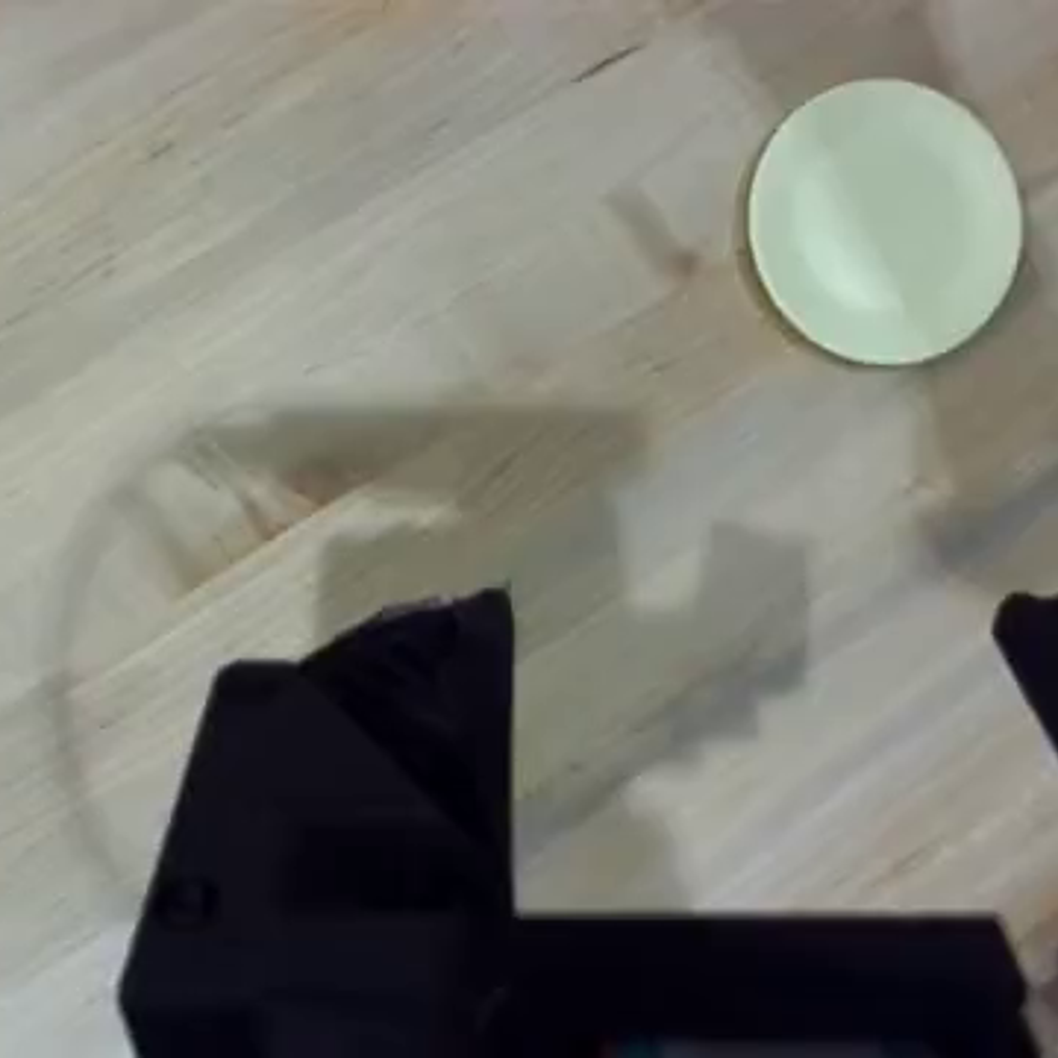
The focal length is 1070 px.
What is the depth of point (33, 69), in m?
0.400
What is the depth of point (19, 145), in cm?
39.9
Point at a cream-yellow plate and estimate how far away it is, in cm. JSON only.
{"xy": [886, 218], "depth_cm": 43.4}
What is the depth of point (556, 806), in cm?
42.4
